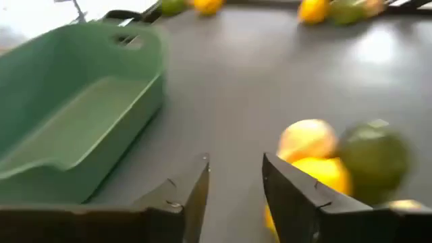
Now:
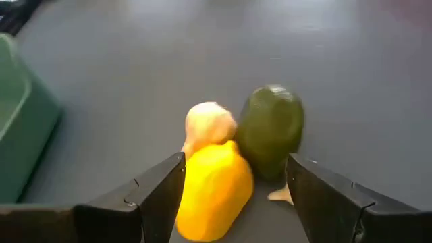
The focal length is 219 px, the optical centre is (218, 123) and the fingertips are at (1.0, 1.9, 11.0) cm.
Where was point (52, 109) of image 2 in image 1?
[161, 96]
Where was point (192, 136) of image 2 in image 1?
[292, 146]
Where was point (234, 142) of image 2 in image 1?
[340, 159]
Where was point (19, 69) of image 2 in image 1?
[158, 59]
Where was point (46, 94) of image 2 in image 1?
[163, 82]
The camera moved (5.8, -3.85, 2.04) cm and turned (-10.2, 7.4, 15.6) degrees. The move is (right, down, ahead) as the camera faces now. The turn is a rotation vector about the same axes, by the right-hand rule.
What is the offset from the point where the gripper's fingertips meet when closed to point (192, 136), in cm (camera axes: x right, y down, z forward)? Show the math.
In image 1: (292, 146)
Lens distortion: small
Without the rotation = (292, 146) rotated by (10.2, -7.4, -15.6) degrees = (260, 91)
Disparity in x = 260 - 192 = 68 px
Pixels from centre = 260 - 218 = 42 px
Depth = (focal length * move right - pixels from centre * move ahead) / disparity = (219 * 5.8 - 42 * 2.04) / 68 = (1270.2 - 85.68) / 68 = 1184.52 / 68 = 17.4 cm
Right of the camera = (x - centre x) * depth / focal length = (192 - 218) * 17.4 / 219 = -2.1 cm
Down from the camera = (y - centre y) * depth / focal length = (136 - 123) * 17.4 / 219 = 1.0 cm
From the fingertips = (right, down, depth) - fingertips = (-2.1, 1.0, 17.4) - (1.0, 1.9, 11.0) = (-3.1, -0.9, 6.4) cm
Between the fingers? no
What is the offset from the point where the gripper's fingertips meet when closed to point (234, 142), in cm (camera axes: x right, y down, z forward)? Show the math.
In image 1: (340, 159)
Lens distortion: small
Without the rotation = (340, 159) rotated by (10.2, -7.4, -15.6) degrees = (305, 91)
Disparity in x = 305 - 234 = 71 px
Pixels from centre = 305 - 218 = 87 px
Depth = (focal length * move right - pixels from centre * move ahead) / disparity = (219 * 5.8 - 87 * 2.04) / 71 = (1270.2 - 177.48) / 71 = 1092.72 / 71 = 15.4 cm
Right of the camera = (x - centre x) * depth / focal length = (234 - 218) * 15.4 / 219 = 1.1 cm
Down from the camera = (y - centre y) * depth / focal length = (142 - 123) * 15.4 / 219 = 1.3 cm
From the fingertips = (right, down, depth) - fingertips = (1.1, 1.3, 15.4) - (1.0, 1.9, 11.0) = (0.1, -0.6, 4.4) cm
Between the fingers? no
